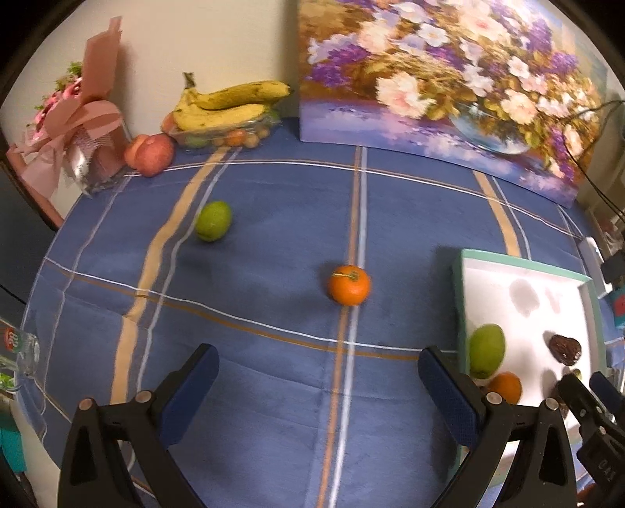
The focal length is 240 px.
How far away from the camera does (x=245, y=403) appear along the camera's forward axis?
0.17m

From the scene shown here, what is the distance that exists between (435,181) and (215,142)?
1.164ft

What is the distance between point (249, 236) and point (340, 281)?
0.12 metres

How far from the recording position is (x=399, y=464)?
0.14 m

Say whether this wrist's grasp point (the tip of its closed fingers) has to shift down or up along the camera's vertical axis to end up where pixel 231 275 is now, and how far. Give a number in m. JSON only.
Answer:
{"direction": "up", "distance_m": 0.034}

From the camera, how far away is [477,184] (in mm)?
292

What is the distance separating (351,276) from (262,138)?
0.30 meters

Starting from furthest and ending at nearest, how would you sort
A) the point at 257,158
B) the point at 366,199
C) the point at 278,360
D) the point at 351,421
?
the point at 257,158
the point at 366,199
the point at 278,360
the point at 351,421

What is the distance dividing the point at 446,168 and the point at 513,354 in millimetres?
283

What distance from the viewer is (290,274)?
0.23m

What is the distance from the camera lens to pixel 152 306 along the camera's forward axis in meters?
0.21

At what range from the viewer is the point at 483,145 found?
10.79 inches

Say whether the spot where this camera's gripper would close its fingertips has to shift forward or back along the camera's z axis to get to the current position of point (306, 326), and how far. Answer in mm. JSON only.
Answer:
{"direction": "forward", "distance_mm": 74}

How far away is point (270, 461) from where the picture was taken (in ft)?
0.49

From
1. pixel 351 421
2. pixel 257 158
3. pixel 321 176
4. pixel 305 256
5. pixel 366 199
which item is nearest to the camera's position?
pixel 351 421

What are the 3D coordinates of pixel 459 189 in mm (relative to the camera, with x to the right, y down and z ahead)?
(206, -123, 283)

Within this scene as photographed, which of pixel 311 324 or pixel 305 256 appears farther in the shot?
pixel 305 256

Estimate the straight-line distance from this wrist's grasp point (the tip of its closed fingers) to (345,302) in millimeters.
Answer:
73

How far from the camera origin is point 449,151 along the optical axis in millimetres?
303

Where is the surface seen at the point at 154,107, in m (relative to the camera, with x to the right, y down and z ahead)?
(-0.359, -0.372, 0.341)

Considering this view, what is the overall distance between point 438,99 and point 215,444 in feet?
1.59

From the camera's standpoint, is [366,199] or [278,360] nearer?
[278,360]

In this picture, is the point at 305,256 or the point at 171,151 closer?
the point at 305,256

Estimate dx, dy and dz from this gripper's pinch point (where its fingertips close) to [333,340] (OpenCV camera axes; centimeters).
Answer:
(1.5, 2.1, 6.8)

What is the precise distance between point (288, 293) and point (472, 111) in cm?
37.1

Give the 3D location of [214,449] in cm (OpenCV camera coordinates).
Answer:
(-8.6, 14.9, 15.1)

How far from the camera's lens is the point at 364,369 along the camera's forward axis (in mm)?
186
